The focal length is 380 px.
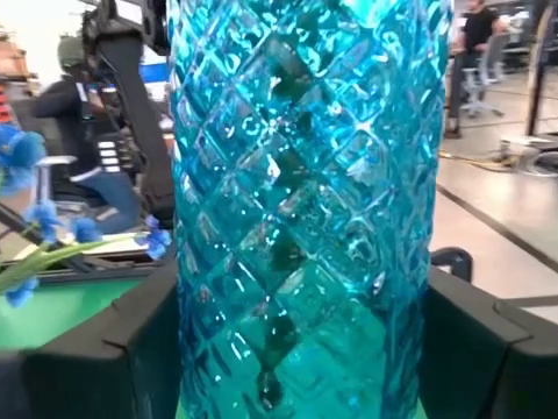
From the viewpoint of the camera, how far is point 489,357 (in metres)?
0.064

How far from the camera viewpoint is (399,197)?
0.071 metres

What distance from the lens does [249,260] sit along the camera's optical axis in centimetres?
6.9

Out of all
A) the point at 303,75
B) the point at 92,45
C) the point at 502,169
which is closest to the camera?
the point at 303,75

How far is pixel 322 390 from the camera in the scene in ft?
0.236

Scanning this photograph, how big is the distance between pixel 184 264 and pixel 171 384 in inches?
0.96

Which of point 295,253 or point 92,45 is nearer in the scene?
point 295,253

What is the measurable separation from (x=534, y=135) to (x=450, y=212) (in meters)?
1.647

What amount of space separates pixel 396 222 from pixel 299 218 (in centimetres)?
1.9

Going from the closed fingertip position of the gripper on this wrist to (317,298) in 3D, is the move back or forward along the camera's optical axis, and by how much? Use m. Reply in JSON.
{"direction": "back", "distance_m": 0.040}

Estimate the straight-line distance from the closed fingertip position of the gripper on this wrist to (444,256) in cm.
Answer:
47.9

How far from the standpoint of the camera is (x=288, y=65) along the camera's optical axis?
0.211 ft

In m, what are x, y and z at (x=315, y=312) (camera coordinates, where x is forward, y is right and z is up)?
(0.070, 0.007, -0.019)

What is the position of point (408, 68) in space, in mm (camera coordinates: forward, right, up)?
(68, 23, 25)

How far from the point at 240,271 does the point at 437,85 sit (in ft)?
0.169

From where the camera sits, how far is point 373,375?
0.241 ft

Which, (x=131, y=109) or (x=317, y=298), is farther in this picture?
(x=131, y=109)

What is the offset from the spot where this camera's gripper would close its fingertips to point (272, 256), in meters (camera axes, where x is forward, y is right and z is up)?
(-0.041, -0.002, 0.009)

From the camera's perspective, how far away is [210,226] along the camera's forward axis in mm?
71

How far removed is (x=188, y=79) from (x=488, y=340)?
0.226 feet

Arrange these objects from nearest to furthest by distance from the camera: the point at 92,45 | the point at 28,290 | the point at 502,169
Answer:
the point at 28,290
the point at 92,45
the point at 502,169

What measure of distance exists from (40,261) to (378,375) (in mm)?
280

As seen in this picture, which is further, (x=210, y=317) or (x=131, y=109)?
(x=131, y=109)

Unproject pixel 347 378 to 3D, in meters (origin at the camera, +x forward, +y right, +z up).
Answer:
(0.072, 0.013, -0.032)

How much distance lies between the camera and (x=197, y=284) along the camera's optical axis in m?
0.074

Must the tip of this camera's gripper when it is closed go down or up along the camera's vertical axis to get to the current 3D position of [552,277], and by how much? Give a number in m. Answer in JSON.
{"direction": "down", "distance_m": 0.340}

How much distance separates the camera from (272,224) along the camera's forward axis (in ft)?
0.223
